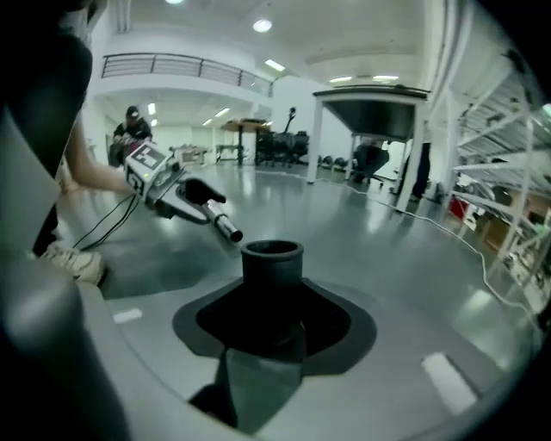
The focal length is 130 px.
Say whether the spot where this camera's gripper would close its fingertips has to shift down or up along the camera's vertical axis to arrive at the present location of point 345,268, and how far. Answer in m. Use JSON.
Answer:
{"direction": "down", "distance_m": 0.062}

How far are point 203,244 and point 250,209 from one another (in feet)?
0.797

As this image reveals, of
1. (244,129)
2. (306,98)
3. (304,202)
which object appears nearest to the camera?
(304,202)

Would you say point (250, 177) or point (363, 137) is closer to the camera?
point (250, 177)

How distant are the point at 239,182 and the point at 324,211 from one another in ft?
2.196

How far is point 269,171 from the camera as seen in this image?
1.559 m

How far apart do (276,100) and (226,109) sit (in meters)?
2.129

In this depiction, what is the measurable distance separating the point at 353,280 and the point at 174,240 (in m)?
0.423

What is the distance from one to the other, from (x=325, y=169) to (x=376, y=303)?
3.879 meters

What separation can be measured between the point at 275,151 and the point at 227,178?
1596 mm

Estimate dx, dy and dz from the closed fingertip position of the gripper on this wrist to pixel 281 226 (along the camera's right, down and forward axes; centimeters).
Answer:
(2.3, -1.8, 28.7)

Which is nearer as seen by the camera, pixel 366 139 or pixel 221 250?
pixel 221 250

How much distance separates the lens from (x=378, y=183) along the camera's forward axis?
1.993 metres

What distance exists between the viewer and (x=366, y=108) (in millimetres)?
694

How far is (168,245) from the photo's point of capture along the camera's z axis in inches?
10.25

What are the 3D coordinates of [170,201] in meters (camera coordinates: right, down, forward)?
(-0.187, -0.024, 0.191)

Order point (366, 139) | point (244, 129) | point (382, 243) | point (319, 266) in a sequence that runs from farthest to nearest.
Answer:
point (244, 129), point (366, 139), point (382, 243), point (319, 266)

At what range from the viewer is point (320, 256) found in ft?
0.937

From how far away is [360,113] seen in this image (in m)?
0.820

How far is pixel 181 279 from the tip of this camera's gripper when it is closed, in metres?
0.191

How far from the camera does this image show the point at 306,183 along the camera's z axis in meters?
1.039

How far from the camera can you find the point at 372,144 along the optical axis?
4.806ft

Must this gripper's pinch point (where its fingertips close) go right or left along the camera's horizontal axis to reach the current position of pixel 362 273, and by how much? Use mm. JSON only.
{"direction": "right", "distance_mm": 190}

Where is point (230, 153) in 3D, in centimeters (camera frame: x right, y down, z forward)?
(-187.5, -249.0, 479.8)

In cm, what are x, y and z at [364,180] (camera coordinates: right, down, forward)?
(134.6, -53.5, 173.6)

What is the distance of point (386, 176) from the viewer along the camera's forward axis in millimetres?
4208
